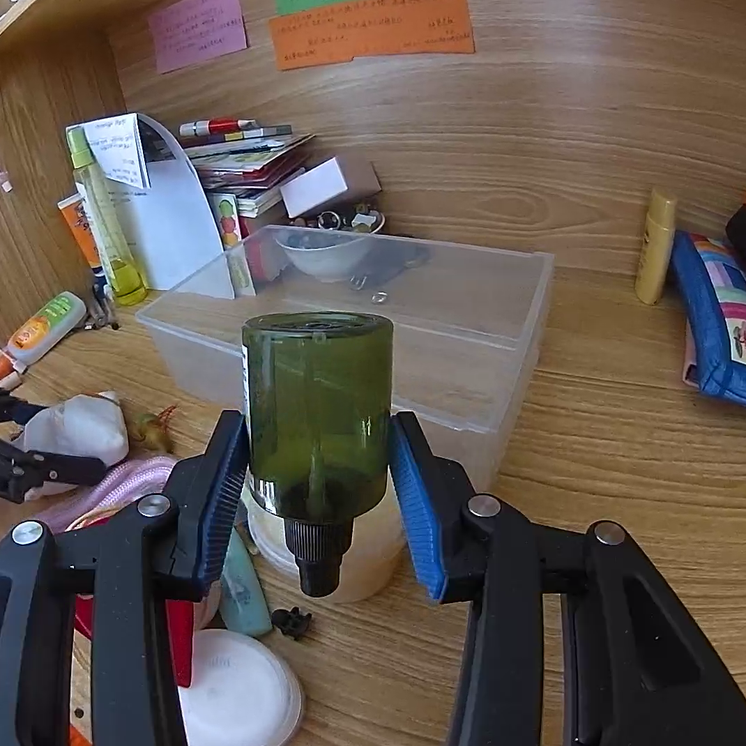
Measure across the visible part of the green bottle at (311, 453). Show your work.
Actual size ~ 3.5 cm
Endpoints: (250, 453), (387, 453)
Apparent size = 387 - 250 = 137 px
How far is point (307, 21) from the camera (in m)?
0.362
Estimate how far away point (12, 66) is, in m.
0.359
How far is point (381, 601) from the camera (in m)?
0.175
